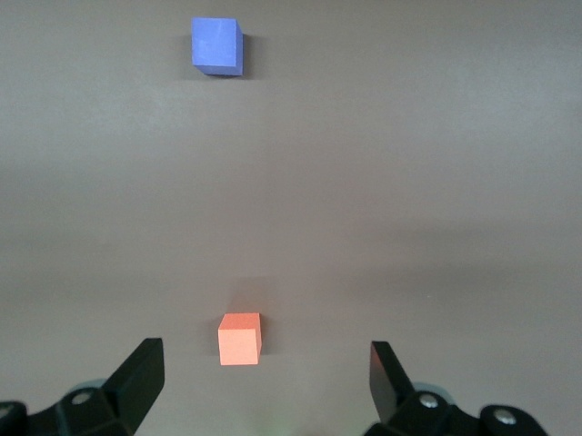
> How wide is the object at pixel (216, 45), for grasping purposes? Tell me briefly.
Approximately 2.8 in.
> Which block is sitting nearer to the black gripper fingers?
the orange block
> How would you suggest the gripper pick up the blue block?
grip it gently by two opposite sides
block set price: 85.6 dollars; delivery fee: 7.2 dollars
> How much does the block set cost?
85.6 dollars
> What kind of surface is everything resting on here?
It is a plain, smooth grey surface with a slight sheen.
